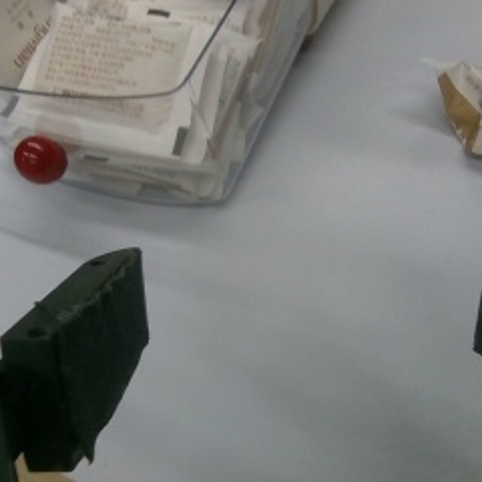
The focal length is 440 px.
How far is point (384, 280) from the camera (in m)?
0.152
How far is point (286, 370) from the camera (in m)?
0.138
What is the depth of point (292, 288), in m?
0.154
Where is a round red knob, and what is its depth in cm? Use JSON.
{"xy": [39, 153], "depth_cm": 15.0}
